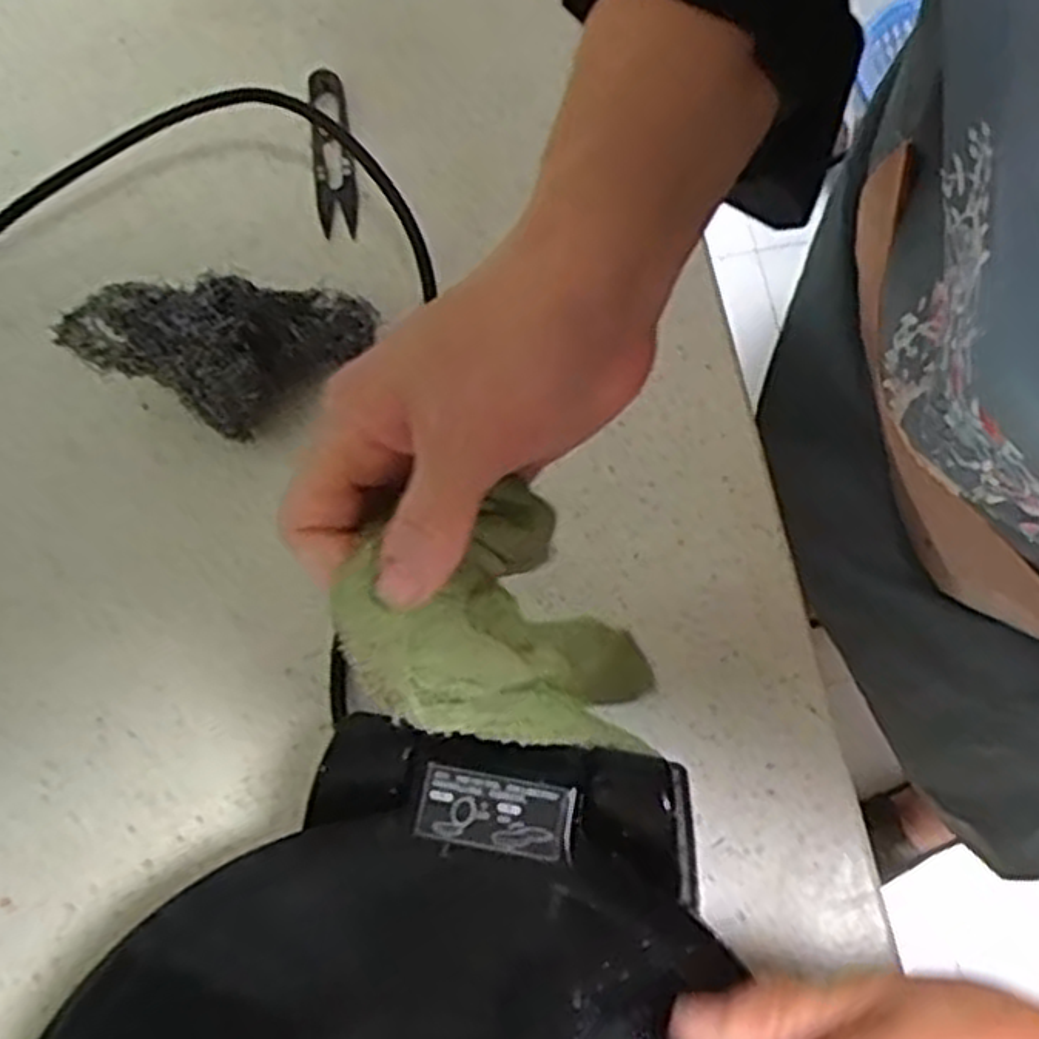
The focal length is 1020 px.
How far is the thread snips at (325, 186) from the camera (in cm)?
54.3
